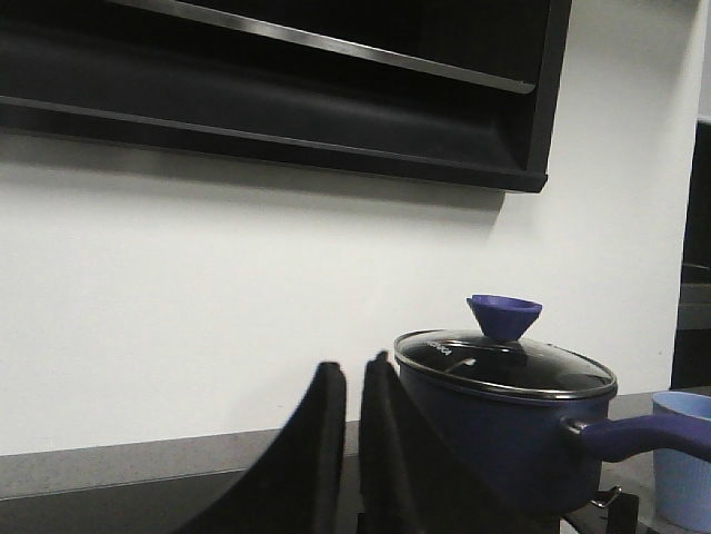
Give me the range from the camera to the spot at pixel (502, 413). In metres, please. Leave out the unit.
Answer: 0.36
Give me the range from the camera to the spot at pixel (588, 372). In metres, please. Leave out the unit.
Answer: 0.40
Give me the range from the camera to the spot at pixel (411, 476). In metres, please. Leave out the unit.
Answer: 0.07
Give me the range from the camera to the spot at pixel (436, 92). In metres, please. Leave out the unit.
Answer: 0.65
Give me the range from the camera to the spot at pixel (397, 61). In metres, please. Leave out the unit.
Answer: 0.58
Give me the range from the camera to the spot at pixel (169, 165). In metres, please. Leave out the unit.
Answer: 0.56
